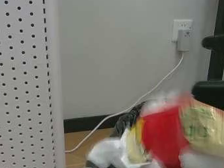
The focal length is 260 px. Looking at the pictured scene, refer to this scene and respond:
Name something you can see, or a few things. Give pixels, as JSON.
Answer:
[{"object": "wrapper", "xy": [193, 141]}]

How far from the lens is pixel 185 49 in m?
1.077

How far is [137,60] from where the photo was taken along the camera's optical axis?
1.056 meters

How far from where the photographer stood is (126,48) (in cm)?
102.8

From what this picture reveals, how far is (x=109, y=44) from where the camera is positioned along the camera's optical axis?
39.44 inches

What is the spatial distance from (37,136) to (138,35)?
69.0 cm

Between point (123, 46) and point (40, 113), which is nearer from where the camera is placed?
point (40, 113)

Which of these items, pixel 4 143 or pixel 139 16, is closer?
pixel 4 143

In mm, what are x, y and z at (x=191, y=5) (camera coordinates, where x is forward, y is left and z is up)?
(1068, -313, 309)

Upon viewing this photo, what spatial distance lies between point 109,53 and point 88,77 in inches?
4.73

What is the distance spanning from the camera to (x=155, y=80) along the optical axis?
1108 mm

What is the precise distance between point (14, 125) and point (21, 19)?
0.171 m

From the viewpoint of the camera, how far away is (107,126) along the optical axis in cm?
107.6

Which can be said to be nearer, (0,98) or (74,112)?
(0,98)

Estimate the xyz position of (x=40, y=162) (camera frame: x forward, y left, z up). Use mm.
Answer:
(455, 130, -143)

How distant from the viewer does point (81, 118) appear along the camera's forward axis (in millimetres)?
1043

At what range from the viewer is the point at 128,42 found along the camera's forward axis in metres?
1.025

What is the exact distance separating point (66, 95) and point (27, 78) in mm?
594
